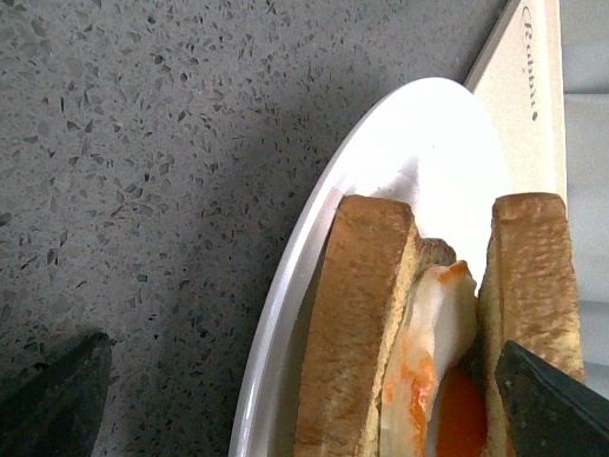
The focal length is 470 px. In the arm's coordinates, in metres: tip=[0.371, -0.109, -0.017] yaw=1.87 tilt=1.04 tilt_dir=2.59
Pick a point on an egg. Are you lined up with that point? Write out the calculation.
Egg: at (432, 381)
Going straight down, the gripper lands at: (198, 344)
Offset right in the picture ≈ 0.043 m
Offset up in the picture ≈ -0.009 m
Picture right, in the arm's axes = (cos(yaw), sin(yaw)) = (cos(1.87), sin(1.87)) = (-0.295, 0.956)
Picture up, in the arm's axes = (-sin(yaw), cos(yaw)) = (-0.956, -0.295)
Move = offset right · picture right + offset up · picture up = 0.043 · (-0.295, 0.956) + (-0.009) · (-0.956, -0.295) = (-0.004, 0.044) m
Target = tip + move = (0.371, -0.109) + (-0.004, 0.044) = (0.367, -0.065) m
Distance to move = √((-0.004)² + 0.044²) = 0.044 m
Lined up (within 0.02 m)? 0.044 ≥ 0.02, so no
